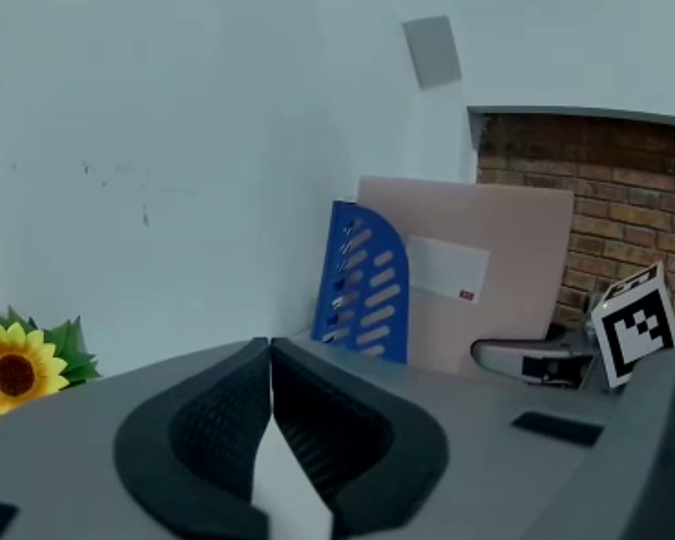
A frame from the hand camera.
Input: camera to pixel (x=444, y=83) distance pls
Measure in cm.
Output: 76.3
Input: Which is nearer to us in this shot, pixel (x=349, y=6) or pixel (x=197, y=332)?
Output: pixel (x=197, y=332)
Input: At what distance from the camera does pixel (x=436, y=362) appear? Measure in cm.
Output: 32.2
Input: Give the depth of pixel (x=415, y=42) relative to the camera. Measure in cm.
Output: 67.9
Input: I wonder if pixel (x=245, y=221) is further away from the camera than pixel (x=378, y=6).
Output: No
